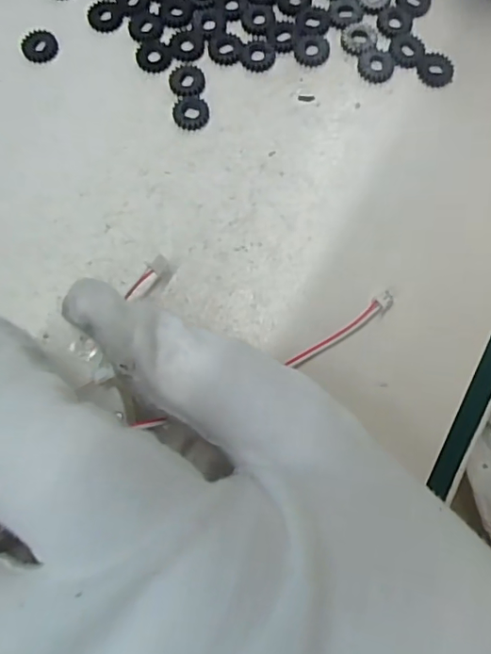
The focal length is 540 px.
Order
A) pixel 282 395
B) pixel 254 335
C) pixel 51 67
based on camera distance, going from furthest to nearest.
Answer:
pixel 51 67 > pixel 254 335 > pixel 282 395

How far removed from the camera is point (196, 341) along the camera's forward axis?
114 mm

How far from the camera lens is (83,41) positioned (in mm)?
169

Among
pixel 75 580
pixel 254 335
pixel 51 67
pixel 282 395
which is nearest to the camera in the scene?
pixel 75 580

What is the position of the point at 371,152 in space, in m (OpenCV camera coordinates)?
(0.037, -0.051, 0.157)

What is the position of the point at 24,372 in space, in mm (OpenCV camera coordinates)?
(-39, 8, 95)

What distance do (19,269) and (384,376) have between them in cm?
10.4

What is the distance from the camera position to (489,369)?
0.472 feet

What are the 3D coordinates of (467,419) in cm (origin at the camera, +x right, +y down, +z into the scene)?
(5.8, 2.4, 14.0)

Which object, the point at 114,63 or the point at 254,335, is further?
the point at 114,63

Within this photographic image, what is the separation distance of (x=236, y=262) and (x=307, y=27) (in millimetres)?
79

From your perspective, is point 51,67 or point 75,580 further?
point 51,67

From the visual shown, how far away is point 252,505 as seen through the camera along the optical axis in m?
0.088

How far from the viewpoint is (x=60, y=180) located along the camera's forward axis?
0.158 m

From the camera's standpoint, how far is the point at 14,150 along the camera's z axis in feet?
0.528

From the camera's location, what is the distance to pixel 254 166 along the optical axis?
157 mm

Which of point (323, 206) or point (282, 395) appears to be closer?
point (282, 395)

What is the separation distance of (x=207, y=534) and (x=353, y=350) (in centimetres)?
7.5

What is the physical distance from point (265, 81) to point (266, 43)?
0.012 metres

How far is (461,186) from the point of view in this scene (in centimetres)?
15.6

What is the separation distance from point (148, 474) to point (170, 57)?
0.135m

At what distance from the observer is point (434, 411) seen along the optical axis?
5.47 inches

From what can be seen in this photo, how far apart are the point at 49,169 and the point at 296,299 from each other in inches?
3.24
